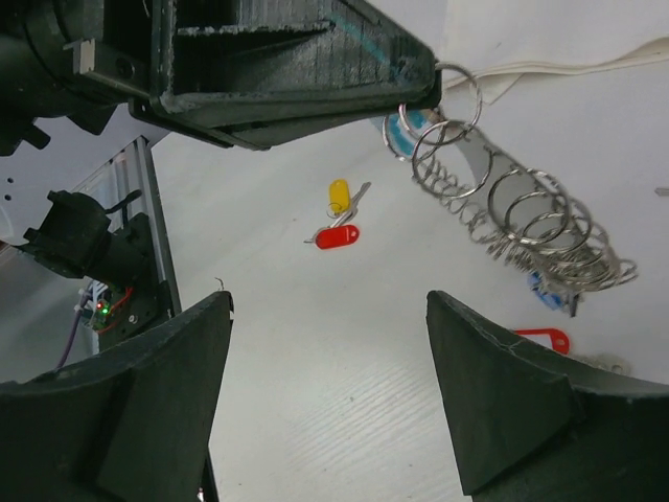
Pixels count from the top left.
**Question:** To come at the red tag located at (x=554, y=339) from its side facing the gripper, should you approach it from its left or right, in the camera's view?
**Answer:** left

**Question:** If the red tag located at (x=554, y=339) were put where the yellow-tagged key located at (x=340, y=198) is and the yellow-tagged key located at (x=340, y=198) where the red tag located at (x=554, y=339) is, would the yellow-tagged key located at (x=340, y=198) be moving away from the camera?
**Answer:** no

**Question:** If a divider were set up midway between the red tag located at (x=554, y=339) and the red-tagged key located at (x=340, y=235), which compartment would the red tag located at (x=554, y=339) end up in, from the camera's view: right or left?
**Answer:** right

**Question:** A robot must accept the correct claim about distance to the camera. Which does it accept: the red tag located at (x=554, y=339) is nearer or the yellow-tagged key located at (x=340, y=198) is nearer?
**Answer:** the red tag is nearer

